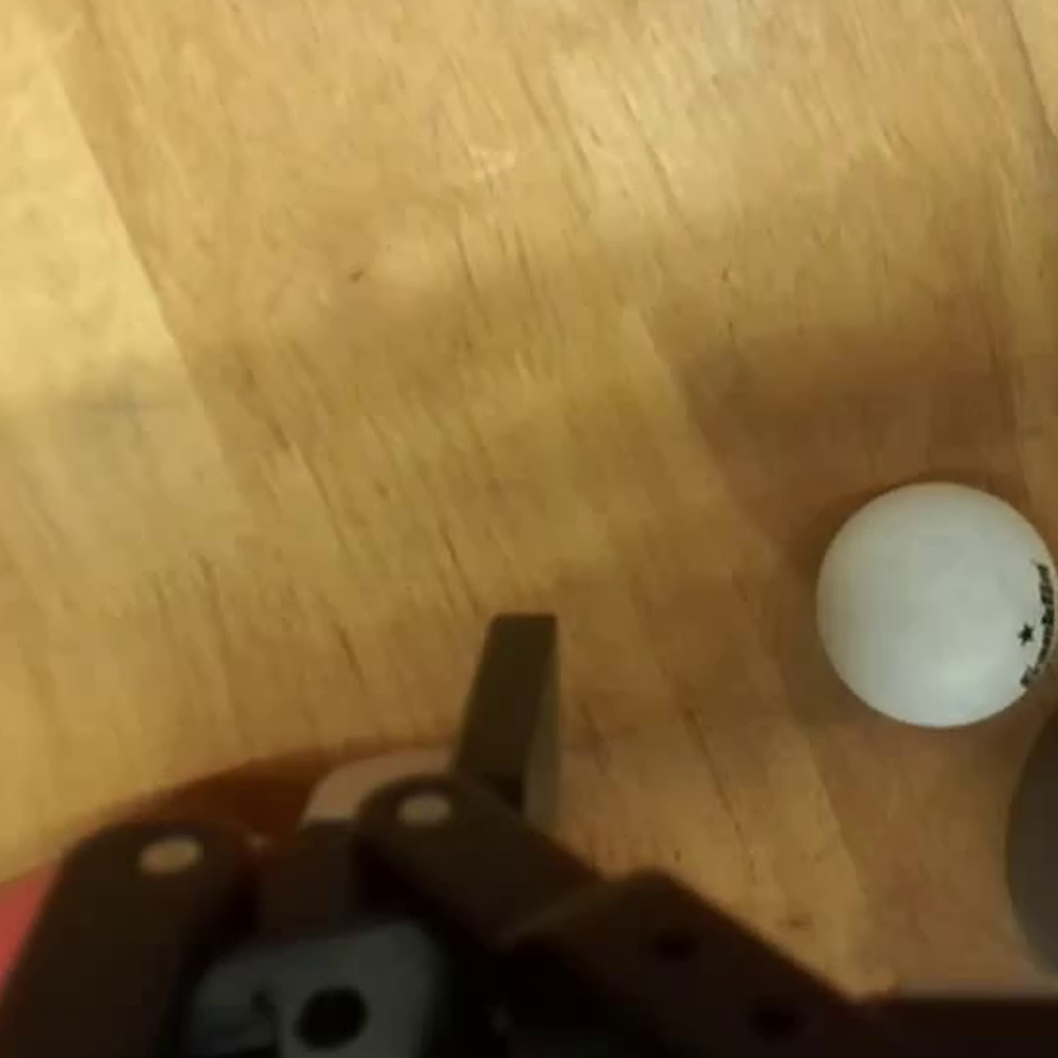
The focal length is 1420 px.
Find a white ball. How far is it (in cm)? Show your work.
Position in the image: (942, 575)
Edge pixels: (939, 484), (939, 727)
Size in pixels = 727 - 484 = 243 px
Real size ≈ 3.9 cm
Distance = focal length · real size / size in pixels = 1420 · 3.9 / 243 = 22.8 cm
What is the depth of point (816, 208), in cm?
24.4
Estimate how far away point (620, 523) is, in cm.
25.0
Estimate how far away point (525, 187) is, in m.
0.24
